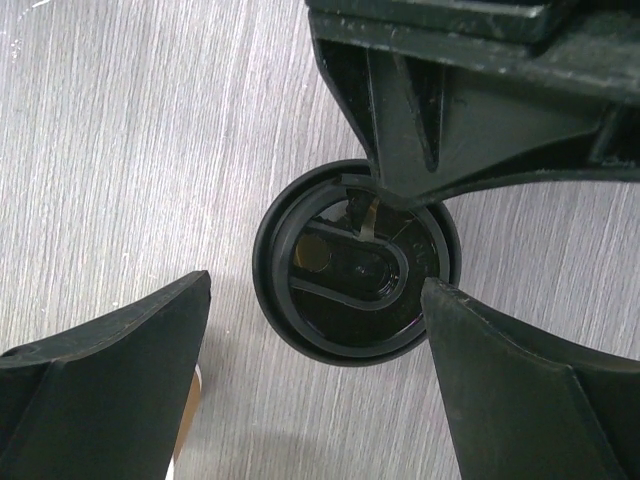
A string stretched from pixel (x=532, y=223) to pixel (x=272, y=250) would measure 0.191 meters.
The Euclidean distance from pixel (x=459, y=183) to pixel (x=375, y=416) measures 0.211 meters.
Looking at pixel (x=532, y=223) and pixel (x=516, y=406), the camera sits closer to pixel (x=516, y=406).
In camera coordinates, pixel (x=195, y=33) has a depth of 0.249 meters.
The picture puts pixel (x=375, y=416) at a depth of 0.269 meters.
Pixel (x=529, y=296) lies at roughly 0.263 meters from the camera.
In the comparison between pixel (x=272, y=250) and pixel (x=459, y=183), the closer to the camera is pixel (x=459, y=183).
